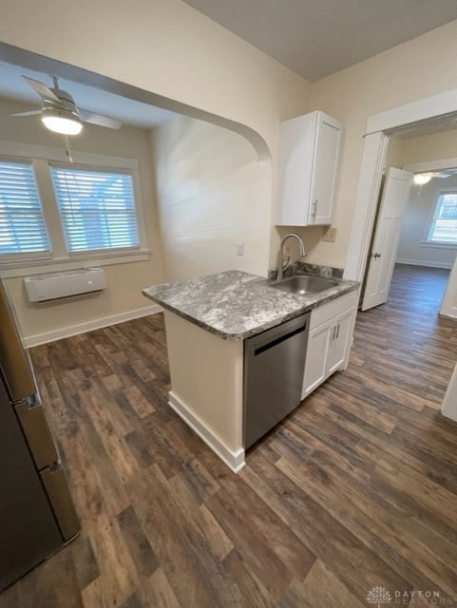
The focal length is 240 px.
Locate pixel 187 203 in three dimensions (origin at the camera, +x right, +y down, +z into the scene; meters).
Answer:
(-0.51, -1.25, 3.02)

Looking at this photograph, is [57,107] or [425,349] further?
[425,349]

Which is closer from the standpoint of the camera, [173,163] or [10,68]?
[10,68]

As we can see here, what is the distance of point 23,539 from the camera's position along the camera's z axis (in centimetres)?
101

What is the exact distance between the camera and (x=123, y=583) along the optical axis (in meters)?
1.03

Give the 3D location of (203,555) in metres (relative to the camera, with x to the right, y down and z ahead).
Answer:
(-0.11, 1.16, 1.12)

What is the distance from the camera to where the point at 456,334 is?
3.13 meters

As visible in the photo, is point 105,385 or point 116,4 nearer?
point 116,4

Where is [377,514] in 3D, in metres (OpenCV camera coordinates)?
(0.78, 1.10, 1.27)

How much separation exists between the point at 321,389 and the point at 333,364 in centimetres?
25

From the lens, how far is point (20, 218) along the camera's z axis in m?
2.70

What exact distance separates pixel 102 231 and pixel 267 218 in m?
2.37

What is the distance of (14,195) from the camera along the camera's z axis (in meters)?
2.63

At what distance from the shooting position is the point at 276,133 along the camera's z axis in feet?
6.34

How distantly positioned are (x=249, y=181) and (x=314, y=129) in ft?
2.08

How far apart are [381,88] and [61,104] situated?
223cm

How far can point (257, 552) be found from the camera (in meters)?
1.13

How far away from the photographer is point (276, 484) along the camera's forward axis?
4.66 feet

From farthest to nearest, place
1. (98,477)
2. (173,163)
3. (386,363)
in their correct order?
(173,163) → (386,363) → (98,477)

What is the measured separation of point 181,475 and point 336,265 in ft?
6.84

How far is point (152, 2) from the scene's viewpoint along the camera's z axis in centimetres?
118

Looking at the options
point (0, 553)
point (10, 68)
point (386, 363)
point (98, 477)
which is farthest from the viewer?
point (386, 363)

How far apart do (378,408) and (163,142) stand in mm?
3754
